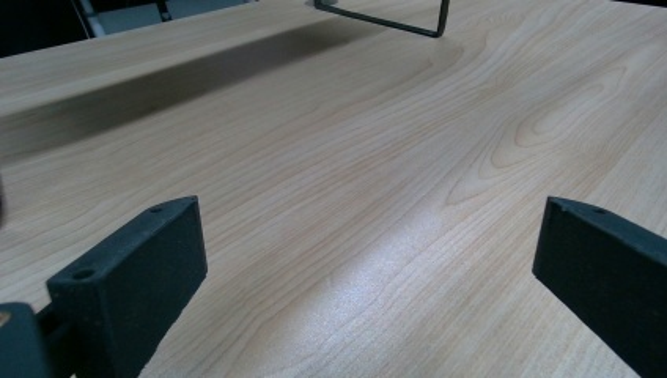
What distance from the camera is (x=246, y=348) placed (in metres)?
0.098

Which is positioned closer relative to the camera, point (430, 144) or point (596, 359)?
point (596, 359)

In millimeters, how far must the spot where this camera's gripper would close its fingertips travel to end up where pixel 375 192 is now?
37

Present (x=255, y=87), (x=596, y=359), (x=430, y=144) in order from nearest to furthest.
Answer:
(x=596, y=359) → (x=430, y=144) → (x=255, y=87)

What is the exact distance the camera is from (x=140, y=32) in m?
0.349

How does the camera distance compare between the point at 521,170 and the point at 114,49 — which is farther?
the point at 114,49

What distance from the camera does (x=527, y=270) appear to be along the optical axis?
4.58 inches

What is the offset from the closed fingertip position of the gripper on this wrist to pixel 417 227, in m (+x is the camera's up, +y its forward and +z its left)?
(-0.007, 0.019, -0.023)

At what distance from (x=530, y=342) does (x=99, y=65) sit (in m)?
0.342

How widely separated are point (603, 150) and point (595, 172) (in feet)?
0.073

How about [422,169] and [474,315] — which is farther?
[422,169]

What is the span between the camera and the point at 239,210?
14.3 cm

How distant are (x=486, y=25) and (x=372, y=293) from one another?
1.069 feet

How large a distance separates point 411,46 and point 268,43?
12.8cm

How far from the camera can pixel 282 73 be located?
0.256 metres

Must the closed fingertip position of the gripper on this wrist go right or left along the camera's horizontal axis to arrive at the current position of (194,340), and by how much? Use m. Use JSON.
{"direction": "left", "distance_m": 0.051}

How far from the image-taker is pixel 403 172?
0.524ft

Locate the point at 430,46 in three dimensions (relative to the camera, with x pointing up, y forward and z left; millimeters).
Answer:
(122, 291, -83)

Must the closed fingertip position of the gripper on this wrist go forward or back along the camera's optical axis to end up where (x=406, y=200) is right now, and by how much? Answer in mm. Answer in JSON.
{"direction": "forward", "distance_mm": 31}

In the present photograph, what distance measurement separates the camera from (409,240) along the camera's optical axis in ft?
0.420

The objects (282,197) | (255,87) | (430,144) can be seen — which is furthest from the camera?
(255,87)

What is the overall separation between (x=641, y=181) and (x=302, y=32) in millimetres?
289

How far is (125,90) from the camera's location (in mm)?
240

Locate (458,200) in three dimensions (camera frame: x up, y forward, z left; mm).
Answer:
(-5, 144, -53)

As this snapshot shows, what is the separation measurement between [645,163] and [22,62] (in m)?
0.443

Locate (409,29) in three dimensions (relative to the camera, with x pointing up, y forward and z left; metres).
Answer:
(0.154, 0.327, -0.073)

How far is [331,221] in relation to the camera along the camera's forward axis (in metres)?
0.137
